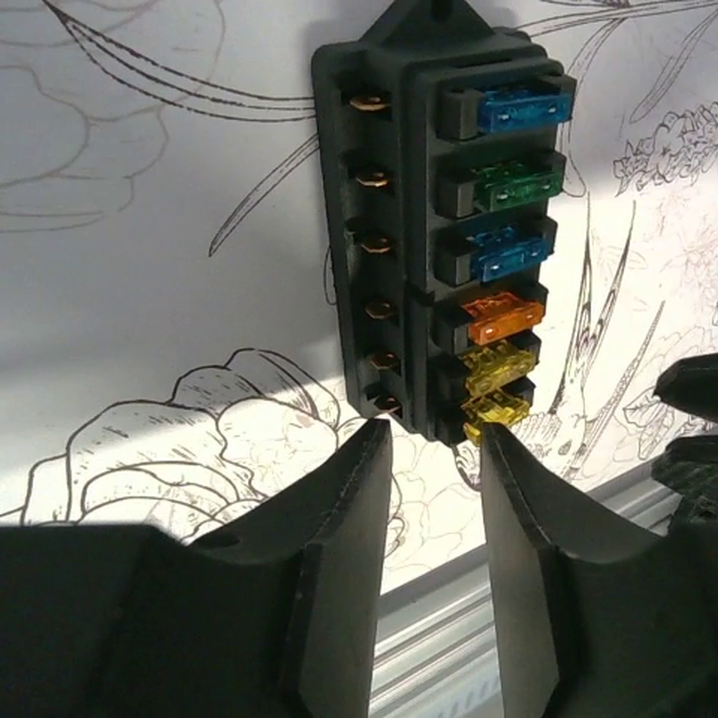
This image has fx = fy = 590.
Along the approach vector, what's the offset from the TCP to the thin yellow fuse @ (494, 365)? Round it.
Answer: 1 cm
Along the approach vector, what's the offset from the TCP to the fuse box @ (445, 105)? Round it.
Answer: 2 cm
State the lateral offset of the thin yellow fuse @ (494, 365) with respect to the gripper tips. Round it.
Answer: Right: 2 cm
